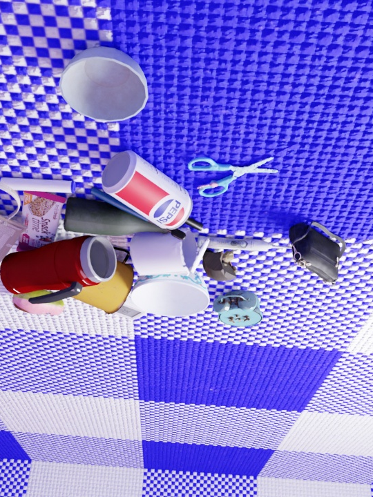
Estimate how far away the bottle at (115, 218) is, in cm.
102.3
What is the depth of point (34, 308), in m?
1.28
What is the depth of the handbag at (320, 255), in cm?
104.8
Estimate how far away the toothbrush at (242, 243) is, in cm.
109.3
